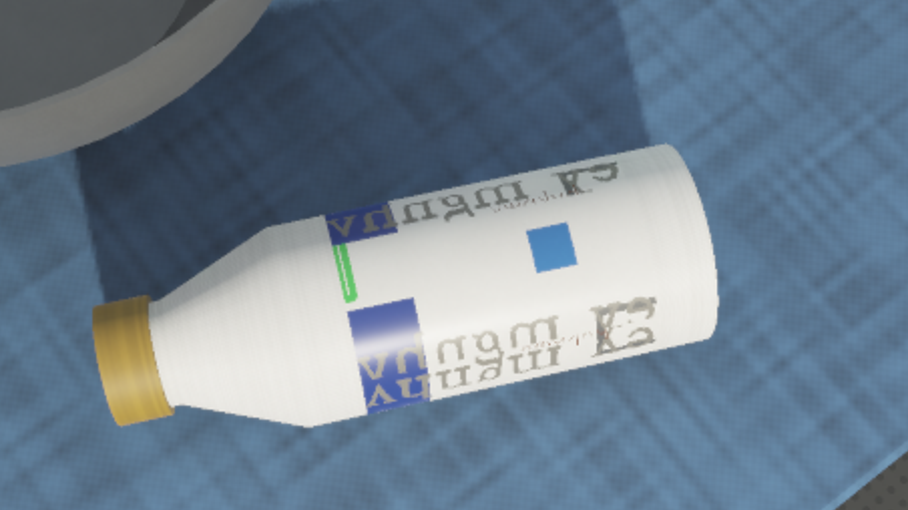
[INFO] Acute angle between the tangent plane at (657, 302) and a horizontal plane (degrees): 49°
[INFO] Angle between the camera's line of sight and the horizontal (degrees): 69°
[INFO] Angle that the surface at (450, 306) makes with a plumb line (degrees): 64°
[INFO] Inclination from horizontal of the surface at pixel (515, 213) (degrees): 18°
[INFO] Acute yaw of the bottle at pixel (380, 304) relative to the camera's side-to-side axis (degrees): 13°
